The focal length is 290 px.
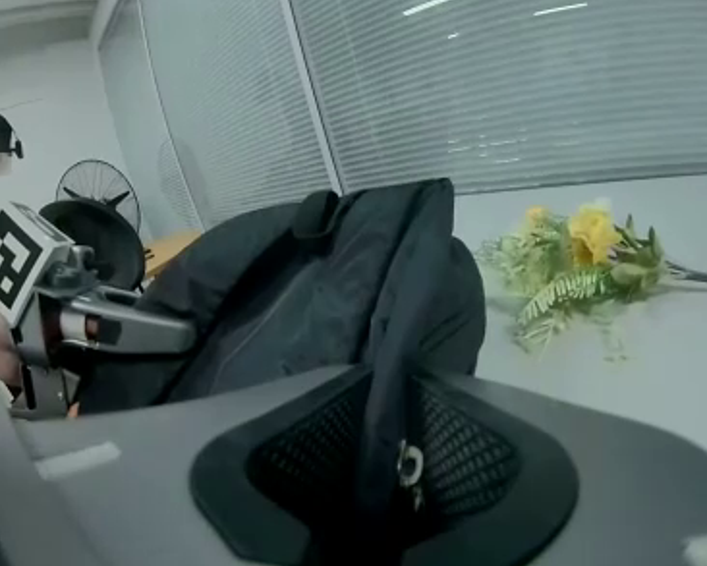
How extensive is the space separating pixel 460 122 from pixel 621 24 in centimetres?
41.9

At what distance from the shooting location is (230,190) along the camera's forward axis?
4.099ft

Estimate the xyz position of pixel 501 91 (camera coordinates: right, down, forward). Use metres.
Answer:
(0.322, -0.414, 0.500)

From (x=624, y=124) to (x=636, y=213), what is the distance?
250 mm

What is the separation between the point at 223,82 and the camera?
93.7 cm

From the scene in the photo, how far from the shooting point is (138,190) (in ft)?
6.499

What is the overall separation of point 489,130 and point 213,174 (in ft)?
4.027

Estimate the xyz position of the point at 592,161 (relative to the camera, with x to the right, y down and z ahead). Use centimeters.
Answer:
(51.7, -24.6, 47.1)

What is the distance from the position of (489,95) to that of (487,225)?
32.3cm

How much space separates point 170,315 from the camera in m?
0.214

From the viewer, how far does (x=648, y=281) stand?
18.7 centimetres

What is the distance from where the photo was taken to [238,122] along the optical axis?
100.1 cm

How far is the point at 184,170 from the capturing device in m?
1.412

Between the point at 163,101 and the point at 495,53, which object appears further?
the point at 163,101

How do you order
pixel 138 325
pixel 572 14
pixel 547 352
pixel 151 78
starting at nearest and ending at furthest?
pixel 138 325 < pixel 547 352 < pixel 572 14 < pixel 151 78

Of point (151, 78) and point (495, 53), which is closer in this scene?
point (495, 53)

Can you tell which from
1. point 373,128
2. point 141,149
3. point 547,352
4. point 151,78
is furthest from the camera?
point 141,149

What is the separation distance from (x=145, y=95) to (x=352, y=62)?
1.463 metres

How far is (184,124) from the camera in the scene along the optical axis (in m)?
1.215

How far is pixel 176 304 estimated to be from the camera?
213 millimetres

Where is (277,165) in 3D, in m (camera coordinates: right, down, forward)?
(-0.289, -0.423, 1.006)

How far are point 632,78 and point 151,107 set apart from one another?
208.5 centimetres

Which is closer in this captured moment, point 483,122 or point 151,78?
point 483,122
